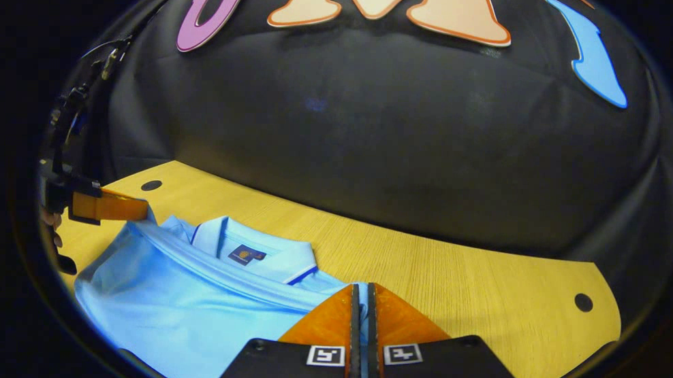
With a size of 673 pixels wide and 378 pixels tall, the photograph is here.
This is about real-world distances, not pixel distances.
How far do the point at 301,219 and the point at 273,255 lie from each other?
0.364ft

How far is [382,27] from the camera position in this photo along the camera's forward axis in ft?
0.696

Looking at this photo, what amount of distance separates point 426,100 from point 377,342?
11.13 inches

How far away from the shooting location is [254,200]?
0.395 m

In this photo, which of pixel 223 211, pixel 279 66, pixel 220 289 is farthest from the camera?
pixel 223 211

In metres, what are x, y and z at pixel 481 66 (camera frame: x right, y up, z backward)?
(0.179, 0.183, -0.191)

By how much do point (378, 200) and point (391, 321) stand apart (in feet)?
0.820

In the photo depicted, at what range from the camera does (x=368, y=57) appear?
0.783ft

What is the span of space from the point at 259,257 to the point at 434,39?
38.8 centimetres

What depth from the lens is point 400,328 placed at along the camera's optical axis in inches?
3.10

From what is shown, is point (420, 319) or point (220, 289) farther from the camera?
point (220, 289)

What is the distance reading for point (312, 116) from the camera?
0.989 ft

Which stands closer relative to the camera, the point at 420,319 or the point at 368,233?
the point at 420,319

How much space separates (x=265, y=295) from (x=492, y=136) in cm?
33.9

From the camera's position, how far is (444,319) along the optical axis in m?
0.166

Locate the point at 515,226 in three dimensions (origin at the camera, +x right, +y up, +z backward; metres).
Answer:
(0.286, -0.071, -0.259)

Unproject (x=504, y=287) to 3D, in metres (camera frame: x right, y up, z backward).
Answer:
(0.218, -0.153, -0.197)

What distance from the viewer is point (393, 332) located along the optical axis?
0.252 feet

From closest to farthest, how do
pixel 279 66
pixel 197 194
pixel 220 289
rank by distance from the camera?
pixel 220 289, pixel 279 66, pixel 197 194

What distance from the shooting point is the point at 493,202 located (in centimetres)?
26.0

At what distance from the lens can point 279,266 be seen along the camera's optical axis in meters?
0.231

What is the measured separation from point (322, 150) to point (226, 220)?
0.622 feet

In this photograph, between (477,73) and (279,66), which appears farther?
(279,66)
